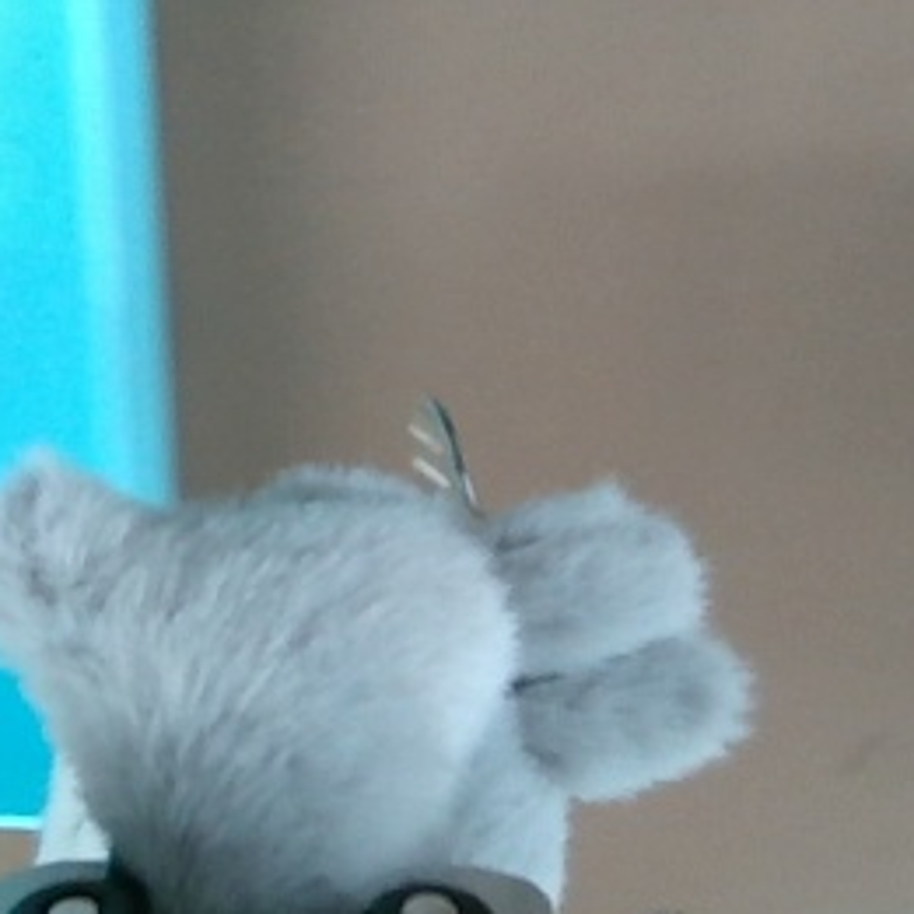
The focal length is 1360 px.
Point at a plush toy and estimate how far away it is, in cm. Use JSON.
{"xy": [313, 691], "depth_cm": 12.6}
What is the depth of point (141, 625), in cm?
13.0
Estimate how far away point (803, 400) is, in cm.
43.0
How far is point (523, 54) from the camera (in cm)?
39.2
